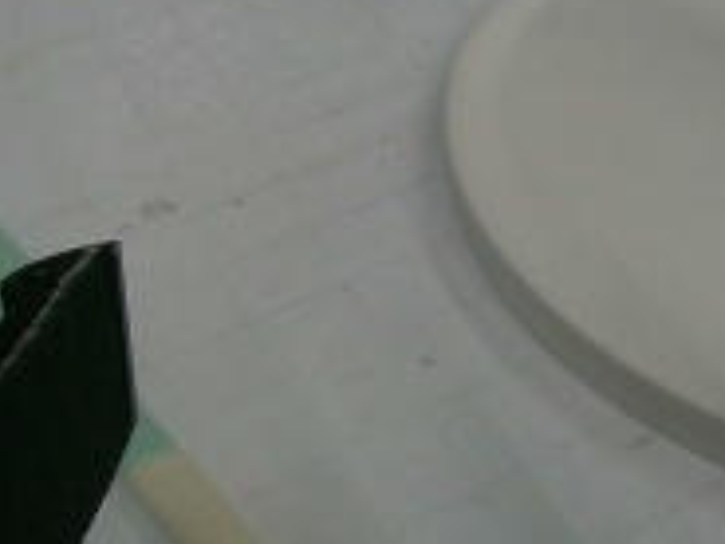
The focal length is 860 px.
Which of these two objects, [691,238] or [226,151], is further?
[226,151]

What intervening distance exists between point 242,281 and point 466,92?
74 mm

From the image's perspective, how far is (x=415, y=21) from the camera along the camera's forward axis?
0.858 feet

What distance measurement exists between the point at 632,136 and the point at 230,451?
11.3cm

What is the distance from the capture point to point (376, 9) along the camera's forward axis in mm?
269

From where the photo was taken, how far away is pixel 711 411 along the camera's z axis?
14.6 cm

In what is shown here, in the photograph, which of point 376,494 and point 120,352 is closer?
point 120,352

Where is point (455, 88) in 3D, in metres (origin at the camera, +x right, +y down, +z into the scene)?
(0.024, -0.047, 0.217)

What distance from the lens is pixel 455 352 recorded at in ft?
0.574

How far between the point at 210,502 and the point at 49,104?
14.7 cm

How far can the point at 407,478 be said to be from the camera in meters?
0.157

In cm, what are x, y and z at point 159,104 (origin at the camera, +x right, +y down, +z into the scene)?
(-5.8, -4.8, 24.5)

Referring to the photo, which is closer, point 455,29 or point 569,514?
point 569,514

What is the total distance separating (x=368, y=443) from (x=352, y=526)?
0.055 feet

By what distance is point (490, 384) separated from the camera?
169 millimetres

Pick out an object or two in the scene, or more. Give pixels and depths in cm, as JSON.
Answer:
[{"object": "spoon", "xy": [214, 522], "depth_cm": 15.4}]

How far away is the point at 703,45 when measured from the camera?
0.705 feet

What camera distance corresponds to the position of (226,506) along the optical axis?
0.156 m
